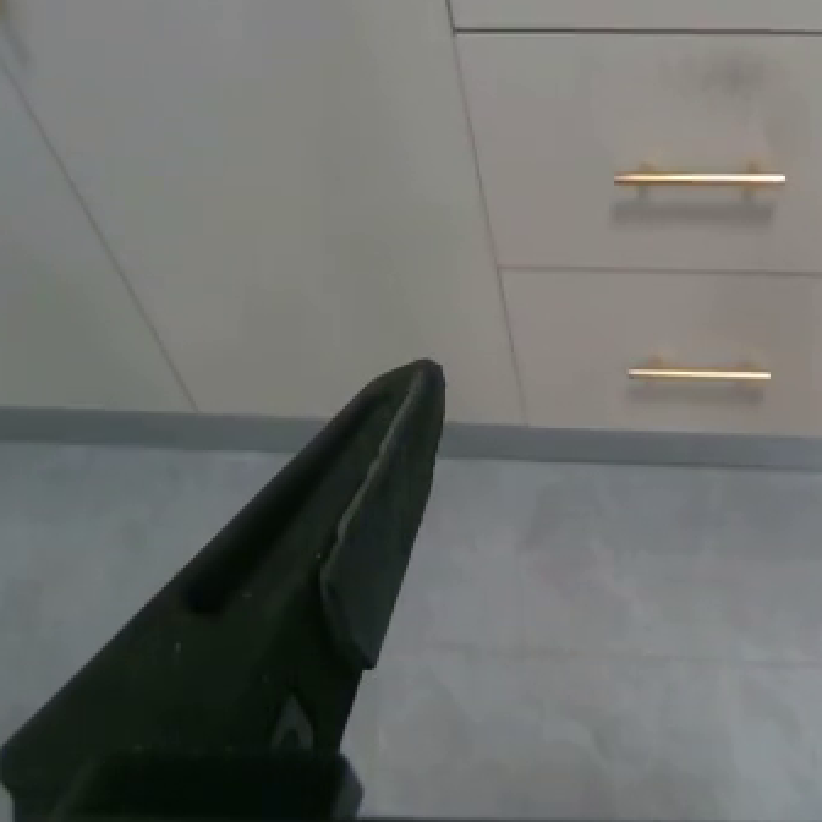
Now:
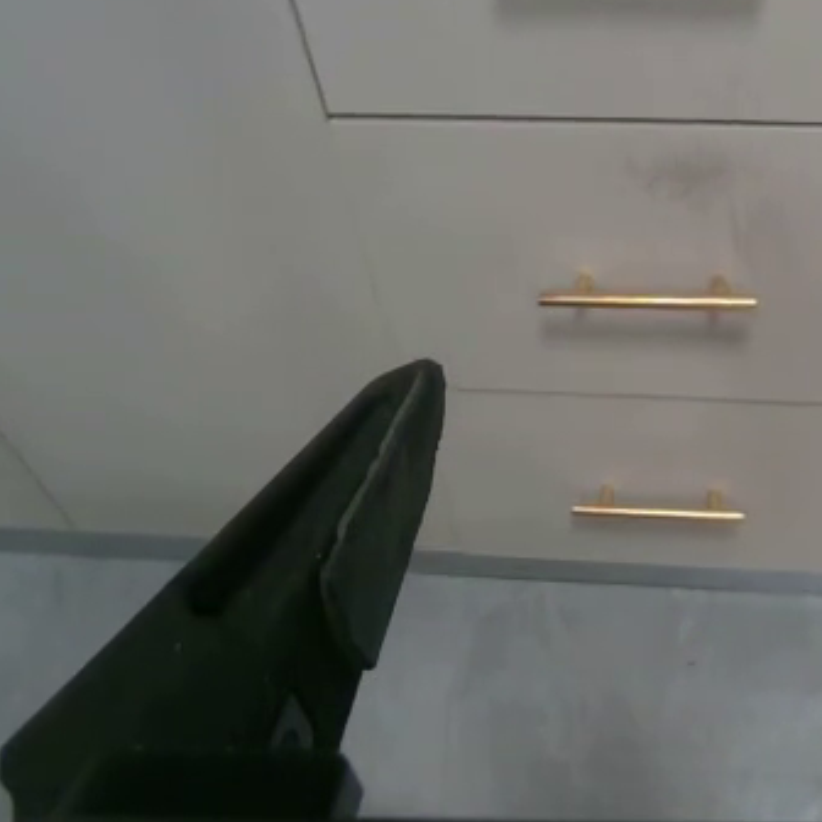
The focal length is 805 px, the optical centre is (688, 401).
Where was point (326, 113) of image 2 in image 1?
[453, 28]
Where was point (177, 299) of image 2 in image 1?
[316, 192]
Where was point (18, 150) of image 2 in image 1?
[208, 65]
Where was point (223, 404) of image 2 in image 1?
[341, 289]
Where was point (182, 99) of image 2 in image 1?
[345, 19]
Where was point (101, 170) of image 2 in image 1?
[272, 80]
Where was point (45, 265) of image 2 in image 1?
[212, 165]
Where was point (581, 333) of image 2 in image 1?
[642, 215]
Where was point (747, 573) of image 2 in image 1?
[768, 450]
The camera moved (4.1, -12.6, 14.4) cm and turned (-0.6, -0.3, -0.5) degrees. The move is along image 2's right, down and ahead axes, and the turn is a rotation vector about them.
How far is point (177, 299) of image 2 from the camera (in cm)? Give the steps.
Same point in image 1: (316, 192)
Lens distortion: small
Corrected for the turn = (316, 192) rotated by (0.6, 0.3, 0.5) degrees = (322, 180)
Shift in x = 322 - 177 = 145 px
Pixels from centre = 322 - 688 = -366 px
Depth = (focal length * move right - pixels from centre * move ahead) / shift = (805 * 4.1 - (-366) * 14.4) / 145 = (3300.5 - (-5270.4)) / 145 = 8570.9 / 145 = 59.1 cm
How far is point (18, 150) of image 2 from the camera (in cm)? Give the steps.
Same point in image 1: (208, 65)
Lens distortion: small
Corrected for the turn = (208, 65) rotated by (0.6, 0.3, 0.5) degrees = (215, 52)
Shift in x = 215 - 18 = 197 px
Pixels from centre = 215 - 688 = -473 px
Depth = (focal length * move right - pixels from centre * move ahead) / shift = (805 * 4.1 - (-473) * 14.4) / 197 = (3300.5 - (-6811.2)) / 197 = 10111.7 / 197 = 51.3 cm
